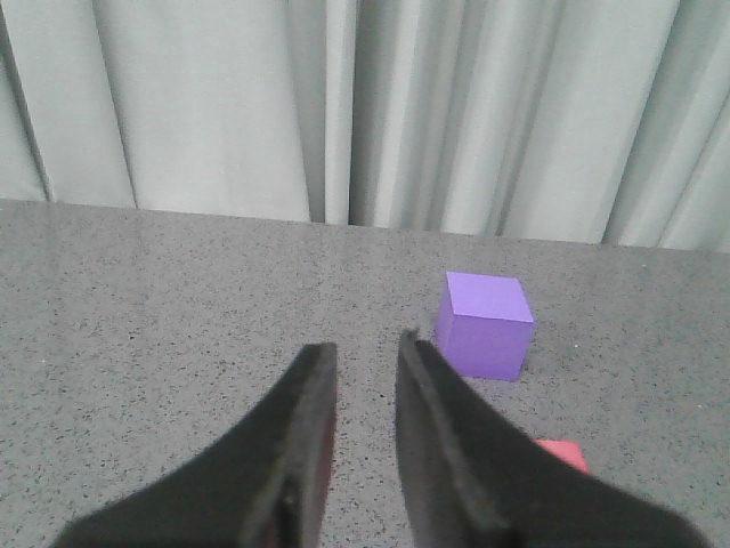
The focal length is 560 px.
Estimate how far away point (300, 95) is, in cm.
61.5
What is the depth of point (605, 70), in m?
0.58
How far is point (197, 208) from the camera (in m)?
0.65
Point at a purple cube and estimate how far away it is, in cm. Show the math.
Position in the image: (485, 324)
Endpoints: (479, 376), (490, 276)
Size in the image = sqrt((490 - 479)**2 + (376 - 276)**2) = 101 px
True size ~ 8.2 cm
Depth = focal length * true size / size in the image = 560 * 8.2 / 101 = 45.5 cm
